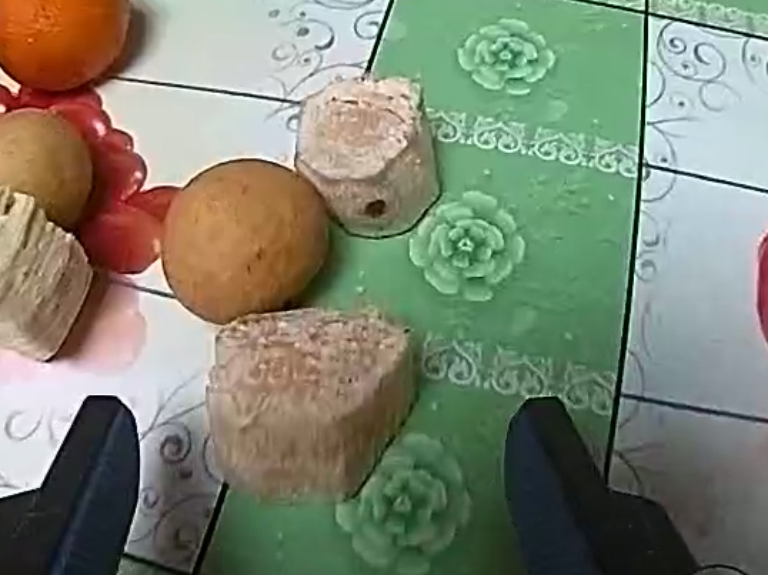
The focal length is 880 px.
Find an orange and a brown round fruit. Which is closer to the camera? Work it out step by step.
Orange: pixel (57, 12), depth: about 17.6 cm
Brown round fruit: pixel (247, 230), depth: about 13.7 cm
Depths: 13.7 < 17.6
Closer to the camera: brown round fruit
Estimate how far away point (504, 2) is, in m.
0.196
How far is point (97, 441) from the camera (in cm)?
10.4
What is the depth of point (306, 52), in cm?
19.1
